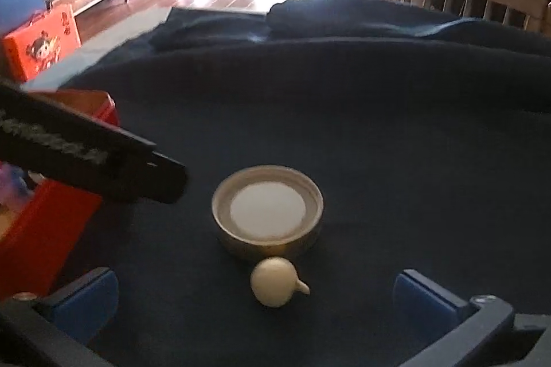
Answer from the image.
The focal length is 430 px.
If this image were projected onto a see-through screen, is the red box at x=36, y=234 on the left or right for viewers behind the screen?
right
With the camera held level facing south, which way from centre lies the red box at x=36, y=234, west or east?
east
